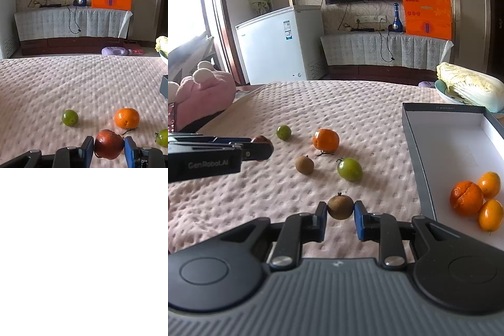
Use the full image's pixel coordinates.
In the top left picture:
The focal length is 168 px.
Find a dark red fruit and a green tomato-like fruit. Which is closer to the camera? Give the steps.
Dark red fruit: at (109, 144), depth ≈ 15.4 cm
Green tomato-like fruit: at (167, 138), depth ≈ 23.7 cm
Compare the depths: 15.4 < 23.7
Closer to the camera: dark red fruit
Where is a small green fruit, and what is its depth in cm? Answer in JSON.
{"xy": [70, 117], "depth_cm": 26.2}
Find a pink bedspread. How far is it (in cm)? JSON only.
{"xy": [42, 86], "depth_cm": 36.2}
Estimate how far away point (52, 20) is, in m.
1.52
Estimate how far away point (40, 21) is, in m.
1.50
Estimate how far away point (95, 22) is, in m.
1.59
